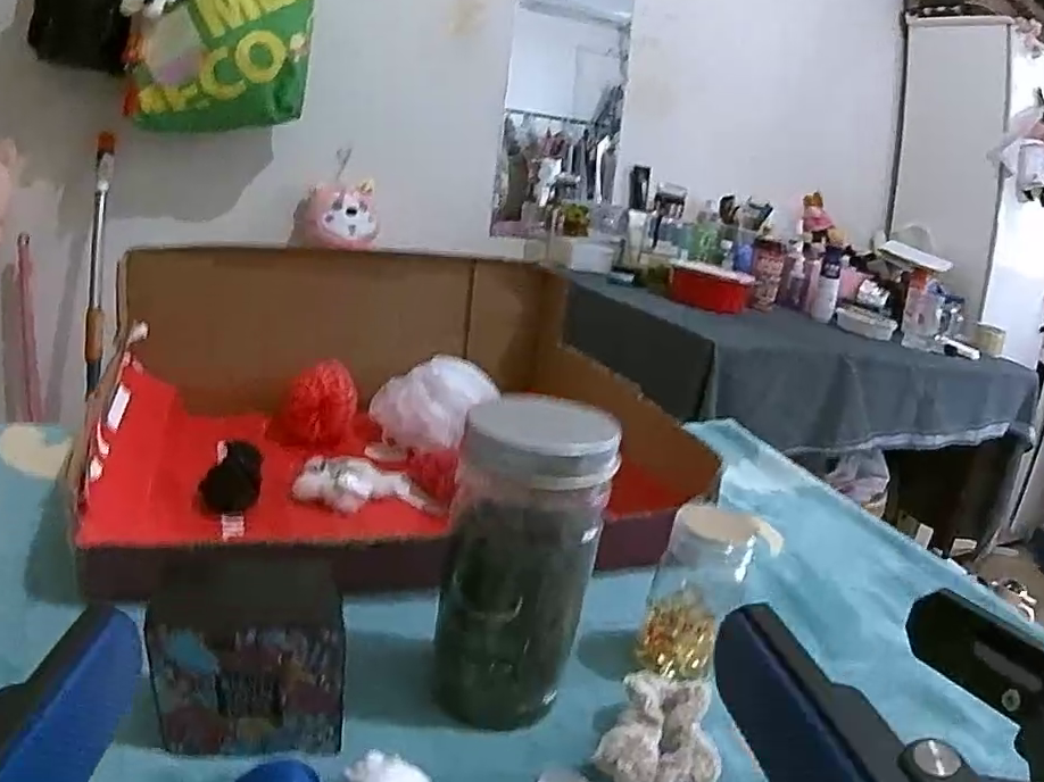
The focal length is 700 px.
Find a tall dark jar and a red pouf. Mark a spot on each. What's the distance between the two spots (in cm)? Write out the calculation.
Tall dark jar: pixel (520, 566), depth ≈ 23.7 cm
Red pouf: pixel (317, 400), depth ≈ 48.9 cm
Gap across the image ≈ 12.5 cm
Depth gap = 48.9 - 23.7 = 25.2 cm
Straight-line distance = √(gap across the image² + depth gap²) = √(12.5² + 25.2²) = 28.1 cm
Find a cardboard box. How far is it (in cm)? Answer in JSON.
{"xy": [311, 292], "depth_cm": 53.8}
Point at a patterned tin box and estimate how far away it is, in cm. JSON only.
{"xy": [249, 674], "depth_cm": 21.9}
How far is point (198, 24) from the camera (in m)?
1.01
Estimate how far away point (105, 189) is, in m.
1.18
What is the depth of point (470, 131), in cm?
138.9
